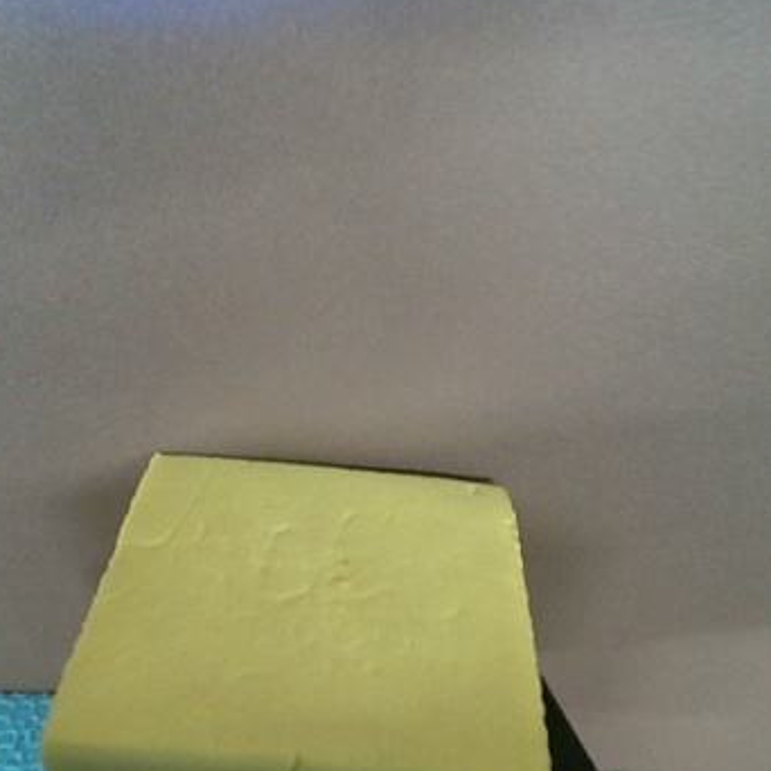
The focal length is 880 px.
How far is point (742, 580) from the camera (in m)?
0.160
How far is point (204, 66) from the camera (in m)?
0.120
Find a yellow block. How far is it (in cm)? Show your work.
Pixel: (298, 720)
Endpoints: (61, 683), (537, 683)
Apparent size = 537 - 61 = 476 px
Real size: about 6.4 cm
Distance from the camera = focal length * real size / apparent size = 880 * 6.4 / 476 = 11.8 cm
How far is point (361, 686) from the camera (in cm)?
11.7
